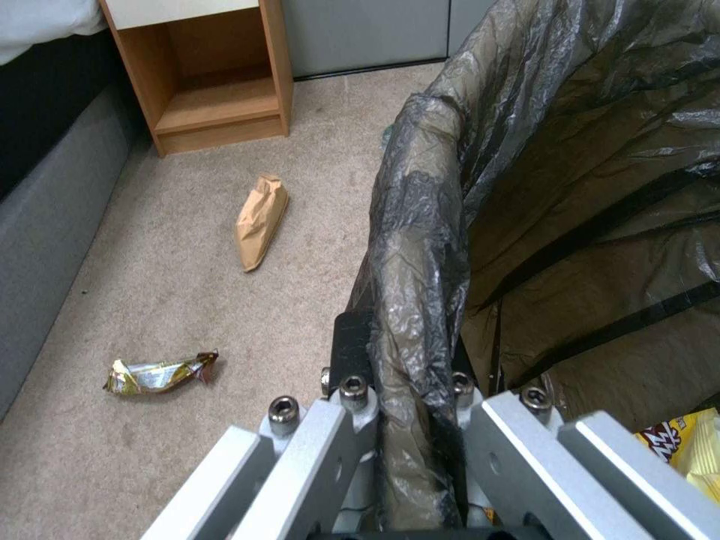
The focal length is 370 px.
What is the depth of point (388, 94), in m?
1.152
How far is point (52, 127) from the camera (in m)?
0.750
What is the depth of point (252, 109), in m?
1.038
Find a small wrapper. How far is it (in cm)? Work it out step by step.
Pixel: (128, 379)
Edge pixels: (108, 378), (211, 369)
Size in pixels = sqrt((211 - 108)^2 + (378 - 369)^2) = 103 px
Actual size ≈ 16.1 cm
Distance from the camera = focal length * actual size / size in pixels = 370 * 16.1 / 103 = 57.8 cm
